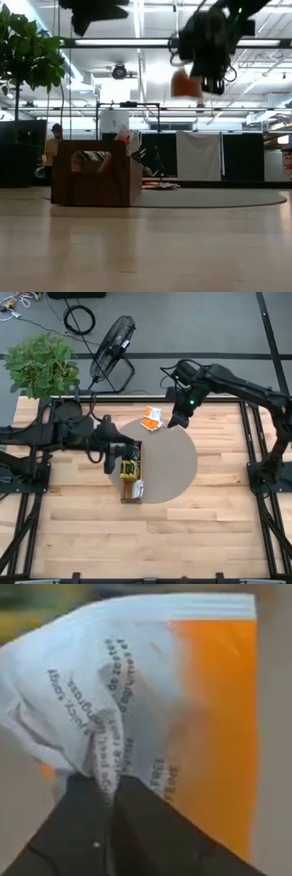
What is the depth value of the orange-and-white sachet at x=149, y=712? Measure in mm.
115
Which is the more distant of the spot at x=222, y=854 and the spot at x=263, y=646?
spot at x=263, y=646
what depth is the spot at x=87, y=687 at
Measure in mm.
110
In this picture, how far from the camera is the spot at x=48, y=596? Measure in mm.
297
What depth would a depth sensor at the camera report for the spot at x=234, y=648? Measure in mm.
118
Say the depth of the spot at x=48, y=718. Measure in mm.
108
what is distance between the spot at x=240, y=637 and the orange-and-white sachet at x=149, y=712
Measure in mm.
24
